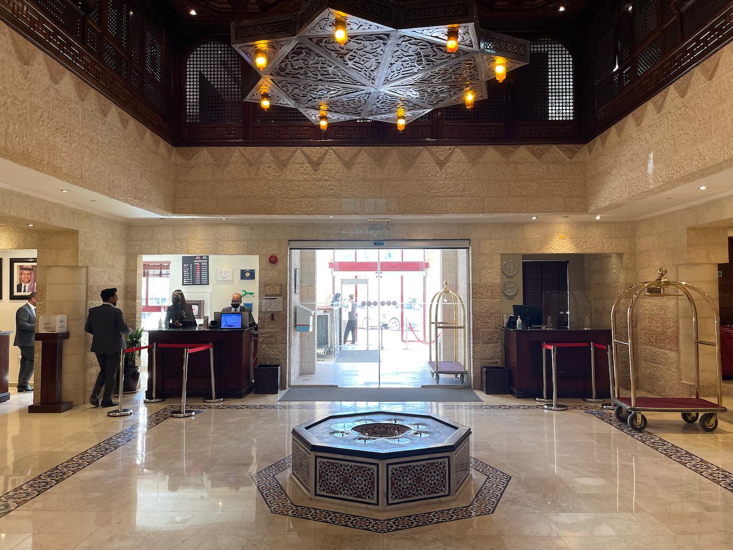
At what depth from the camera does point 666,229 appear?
803 centimetres

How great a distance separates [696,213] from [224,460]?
7174 mm

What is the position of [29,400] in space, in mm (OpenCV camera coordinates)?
(-5388, 2005, 8000)

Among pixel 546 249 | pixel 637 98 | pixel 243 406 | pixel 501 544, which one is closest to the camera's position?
pixel 501 544

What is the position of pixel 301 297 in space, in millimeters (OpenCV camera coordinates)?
(-1197, 425, 9266)

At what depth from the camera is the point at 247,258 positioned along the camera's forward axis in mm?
10516

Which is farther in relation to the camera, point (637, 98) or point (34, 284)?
point (34, 284)

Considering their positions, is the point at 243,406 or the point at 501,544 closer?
the point at 501,544

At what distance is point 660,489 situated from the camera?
14.0 ft

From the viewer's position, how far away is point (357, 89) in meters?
5.30

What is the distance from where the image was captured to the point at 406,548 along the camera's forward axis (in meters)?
3.34

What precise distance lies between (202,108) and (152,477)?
5.90 m

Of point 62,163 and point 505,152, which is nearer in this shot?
point 62,163

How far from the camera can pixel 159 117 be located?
298 inches

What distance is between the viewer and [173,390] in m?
8.11

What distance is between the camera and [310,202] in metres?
8.17

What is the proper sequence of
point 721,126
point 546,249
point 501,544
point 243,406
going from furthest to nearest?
1. point 546,249
2. point 243,406
3. point 721,126
4. point 501,544

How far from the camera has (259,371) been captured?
845cm

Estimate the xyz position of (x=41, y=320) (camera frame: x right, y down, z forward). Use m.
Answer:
(-4.71, 0.66, 7.26)

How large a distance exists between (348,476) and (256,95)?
410 centimetres

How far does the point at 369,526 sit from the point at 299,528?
0.51 meters

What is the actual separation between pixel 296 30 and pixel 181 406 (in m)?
5.73

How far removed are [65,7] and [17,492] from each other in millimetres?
4752
